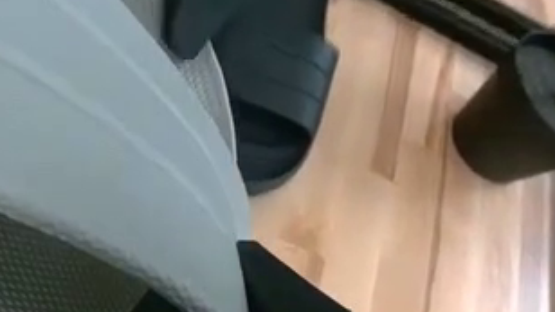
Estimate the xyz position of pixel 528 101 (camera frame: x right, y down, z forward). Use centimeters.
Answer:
(19.1, -4.2, 49.2)

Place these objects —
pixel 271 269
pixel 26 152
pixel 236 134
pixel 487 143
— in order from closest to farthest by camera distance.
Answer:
pixel 26 152 → pixel 271 269 → pixel 236 134 → pixel 487 143

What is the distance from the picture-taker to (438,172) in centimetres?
55.4

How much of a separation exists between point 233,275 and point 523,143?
1.541ft

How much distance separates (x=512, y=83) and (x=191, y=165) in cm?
45.4

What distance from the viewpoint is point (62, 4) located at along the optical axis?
0.101 metres

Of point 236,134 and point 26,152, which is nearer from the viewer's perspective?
point 26,152

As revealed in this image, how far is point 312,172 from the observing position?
0.491 m

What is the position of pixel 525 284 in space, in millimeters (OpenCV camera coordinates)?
(206, 109, 537)

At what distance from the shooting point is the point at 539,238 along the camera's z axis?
0.570 metres

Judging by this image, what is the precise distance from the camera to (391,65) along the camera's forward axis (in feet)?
1.943

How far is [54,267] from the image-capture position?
0.118 metres

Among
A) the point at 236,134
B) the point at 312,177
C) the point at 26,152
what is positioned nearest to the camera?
the point at 26,152

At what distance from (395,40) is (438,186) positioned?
0.158m

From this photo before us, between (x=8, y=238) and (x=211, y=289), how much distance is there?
57 mm

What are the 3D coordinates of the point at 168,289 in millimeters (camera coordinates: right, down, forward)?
(-15, 18, 78)

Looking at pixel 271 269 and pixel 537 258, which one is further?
pixel 537 258

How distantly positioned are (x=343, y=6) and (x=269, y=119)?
21.2cm

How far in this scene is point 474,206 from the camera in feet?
1.817

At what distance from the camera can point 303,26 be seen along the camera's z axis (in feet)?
1.582

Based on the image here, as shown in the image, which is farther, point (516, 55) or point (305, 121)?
point (516, 55)

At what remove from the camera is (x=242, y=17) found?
452 mm
